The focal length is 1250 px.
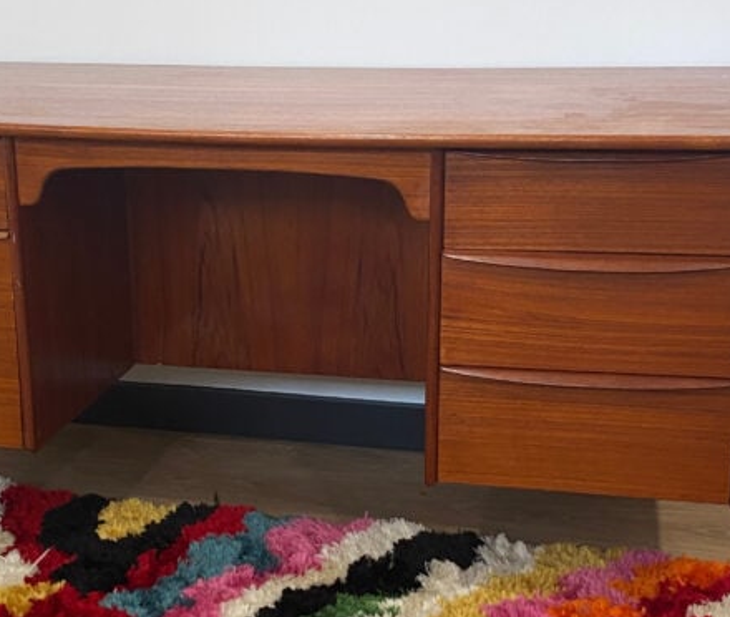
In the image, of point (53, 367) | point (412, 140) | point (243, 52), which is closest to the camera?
point (412, 140)

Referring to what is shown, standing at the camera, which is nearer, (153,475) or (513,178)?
(513,178)

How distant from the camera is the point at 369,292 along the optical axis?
207 centimetres

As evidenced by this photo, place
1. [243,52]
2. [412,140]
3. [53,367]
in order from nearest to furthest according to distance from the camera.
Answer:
[412,140]
[53,367]
[243,52]

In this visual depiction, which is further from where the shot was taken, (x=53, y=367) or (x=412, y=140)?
(x=53, y=367)

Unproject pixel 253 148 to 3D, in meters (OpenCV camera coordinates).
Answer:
(-0.14, -0.19, 1.51)

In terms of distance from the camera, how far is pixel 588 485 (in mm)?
1582

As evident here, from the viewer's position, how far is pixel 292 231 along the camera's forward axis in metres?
2.07

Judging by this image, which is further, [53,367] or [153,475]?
[153,475]

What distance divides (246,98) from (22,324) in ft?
1.43

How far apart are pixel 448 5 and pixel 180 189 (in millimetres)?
526

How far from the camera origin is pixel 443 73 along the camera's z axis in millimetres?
1982

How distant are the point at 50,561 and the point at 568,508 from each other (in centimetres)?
82

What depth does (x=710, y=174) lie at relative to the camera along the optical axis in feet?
4.78

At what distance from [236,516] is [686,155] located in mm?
895

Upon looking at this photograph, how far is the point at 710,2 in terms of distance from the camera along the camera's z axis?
198 cm

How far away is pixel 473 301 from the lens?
60.9 inches

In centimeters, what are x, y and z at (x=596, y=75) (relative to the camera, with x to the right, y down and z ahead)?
(34, -35, 192)

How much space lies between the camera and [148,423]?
2349 mm

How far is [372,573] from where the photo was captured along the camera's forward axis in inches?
69.9

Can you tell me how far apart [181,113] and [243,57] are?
53 centimetres

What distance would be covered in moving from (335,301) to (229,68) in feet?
1.37

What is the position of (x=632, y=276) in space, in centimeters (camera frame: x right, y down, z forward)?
(31, -4, 151)
